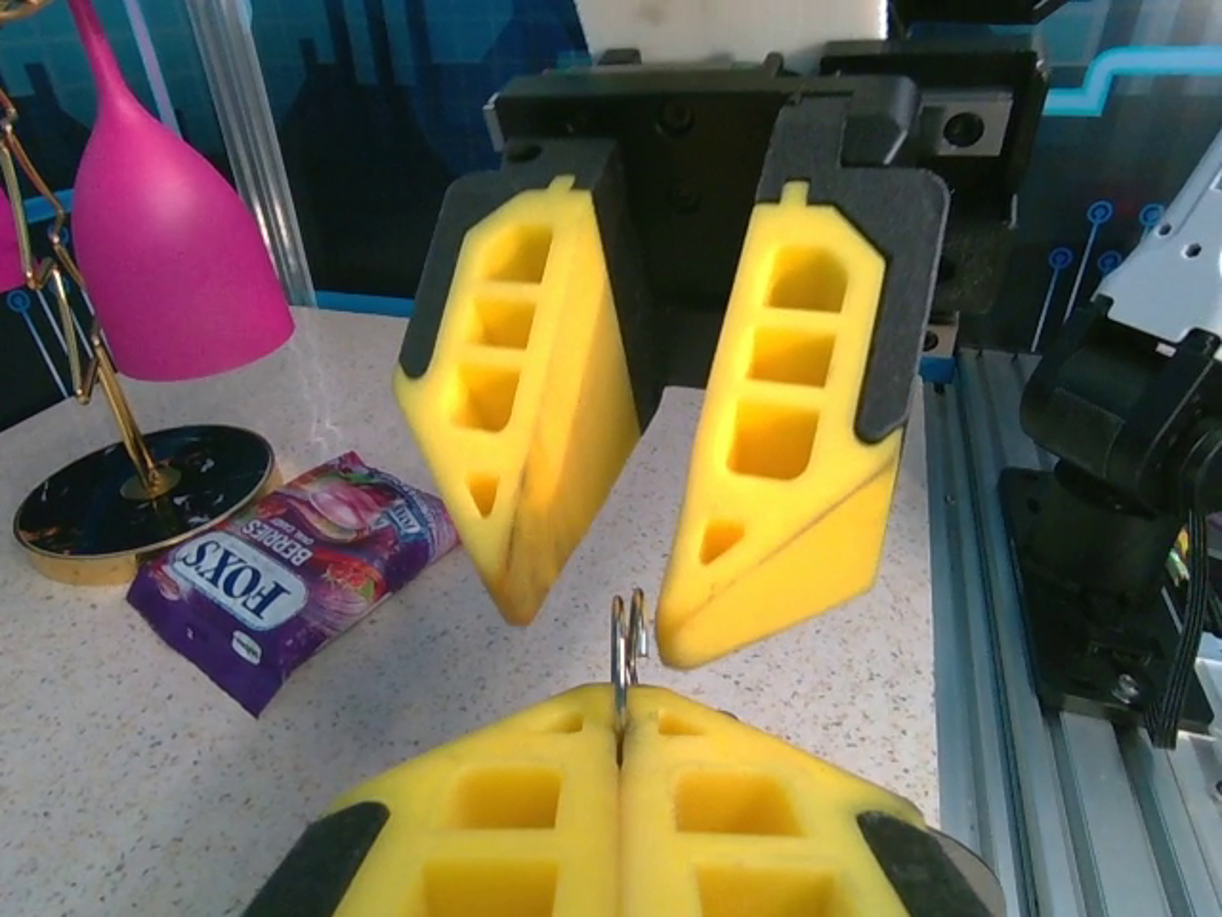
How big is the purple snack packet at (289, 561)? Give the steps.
Actual span ≈ 15.2 cm
Opposite edges: (182, 654), (391, 475)
Span in the image = √((391 − 182)² + (654 − 475)²) = 275 px
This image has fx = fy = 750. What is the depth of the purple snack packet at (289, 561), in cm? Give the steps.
Depth = focal length × actual span ÷ span in the image = 750 × 15.2 ÷ 275 = 41.5 cm
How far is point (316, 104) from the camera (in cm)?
75.5
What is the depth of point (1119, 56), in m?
0.54
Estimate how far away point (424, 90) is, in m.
0.71
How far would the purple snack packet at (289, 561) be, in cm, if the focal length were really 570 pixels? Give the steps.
Depth = focal length × actual span ÷ span in the image = 570 × 15.2 ÷ 275 = 31.5 cm
